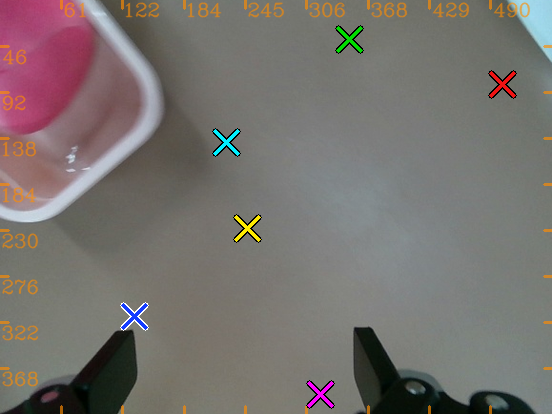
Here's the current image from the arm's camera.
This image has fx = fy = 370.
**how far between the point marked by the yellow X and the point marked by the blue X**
~226 mm

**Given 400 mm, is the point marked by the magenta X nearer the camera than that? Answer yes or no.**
No

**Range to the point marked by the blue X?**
~574 mm

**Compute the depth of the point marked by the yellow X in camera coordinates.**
~557 mm

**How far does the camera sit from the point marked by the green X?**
~512 mm

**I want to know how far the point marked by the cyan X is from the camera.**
~531 mm

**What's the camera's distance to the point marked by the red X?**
~535 mm

